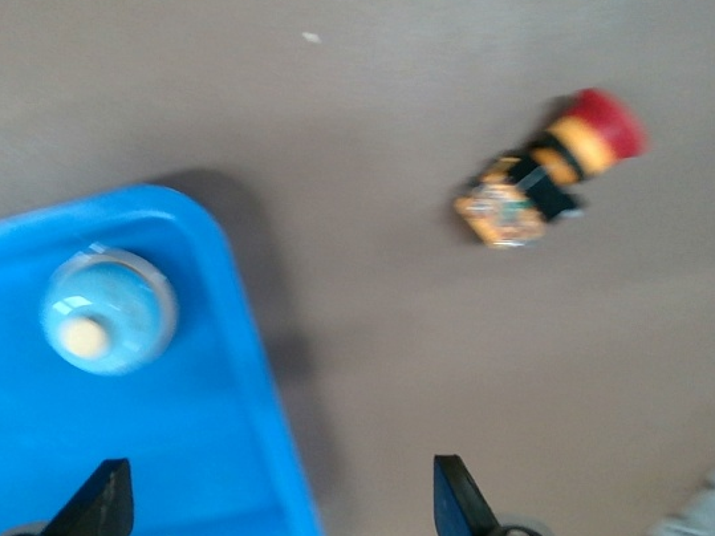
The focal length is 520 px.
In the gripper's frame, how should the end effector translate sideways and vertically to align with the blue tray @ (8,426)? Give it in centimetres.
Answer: left 17.4 centimetres; down 4.6 centimetres
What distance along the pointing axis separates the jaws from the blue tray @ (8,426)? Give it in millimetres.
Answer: around 141 millimetres
